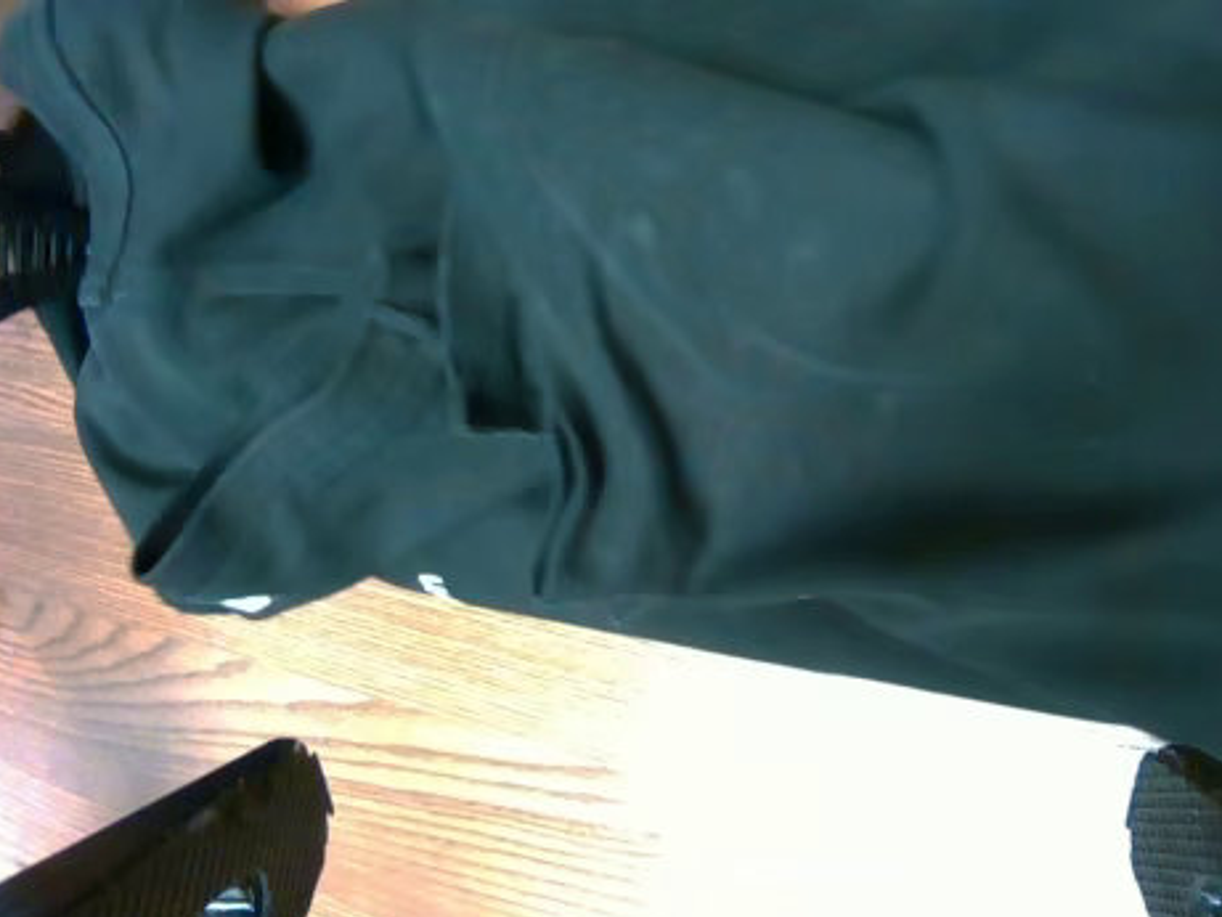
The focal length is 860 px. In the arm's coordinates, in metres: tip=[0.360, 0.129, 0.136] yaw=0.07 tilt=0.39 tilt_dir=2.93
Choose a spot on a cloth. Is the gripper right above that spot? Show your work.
Cloth: at (791, 332)
Going straight down, the gripper lands at: (929, 453)
Gap right in the picture ≈ -0.035 m
Gap up in the picture ≈ 0.029 m
Picture right, in the arm's axes = (cos(yaw), sin(yaw)) = (cos(0.07), sin(0.07)) = (0.998, 0.070)
Picture up, in the arm's axes = (-sin(yaw), cos(yaw)) = (-0.070, 0.998)
Move = gap right × picture right + gap up × picture up = -0.035 × (0.998, 0.070) + 0.029 × (-0.070, 0.998) = (-0.037, 0.026) m
Target = tip + move = (0.360, 0.129) + (-0.037, 0.026) = (0.323, 0.155) m
Distance to move = √((-0.037)² + 0.026²) = 0.045 m
Lined up (within 0.02 m)? 0.045 ≥ 0.02, so no
